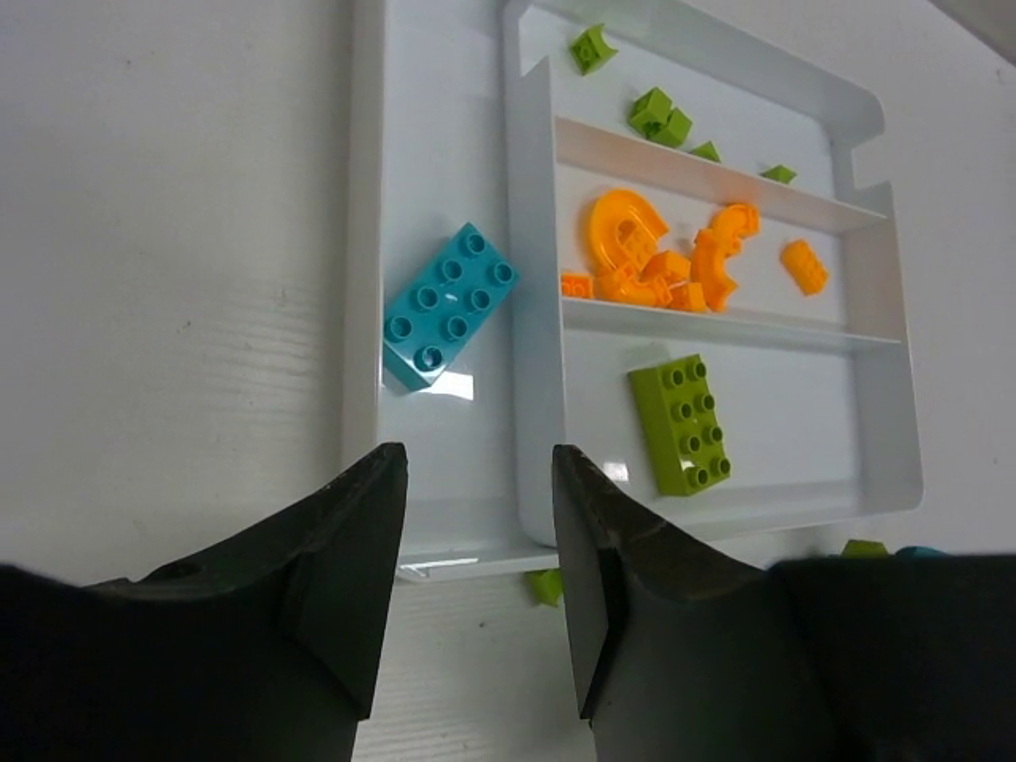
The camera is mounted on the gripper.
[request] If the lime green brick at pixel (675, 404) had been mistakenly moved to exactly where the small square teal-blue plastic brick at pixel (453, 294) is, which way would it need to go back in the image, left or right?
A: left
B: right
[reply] B
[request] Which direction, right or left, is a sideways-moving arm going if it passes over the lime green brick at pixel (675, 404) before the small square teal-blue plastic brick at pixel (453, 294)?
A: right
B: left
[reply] B
